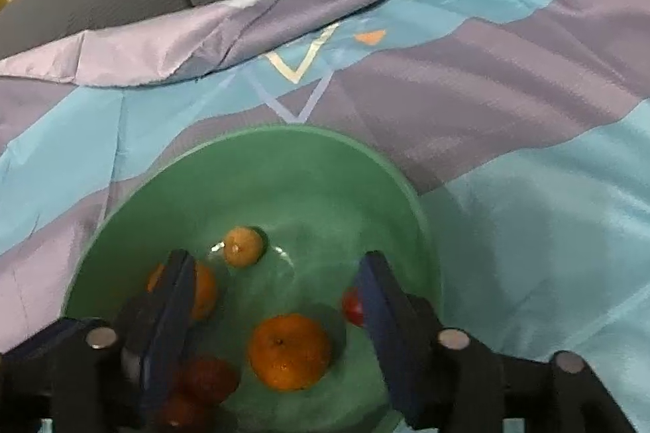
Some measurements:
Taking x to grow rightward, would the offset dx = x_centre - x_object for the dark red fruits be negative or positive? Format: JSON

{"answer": "positive"}

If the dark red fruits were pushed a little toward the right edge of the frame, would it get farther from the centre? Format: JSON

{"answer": "no"}

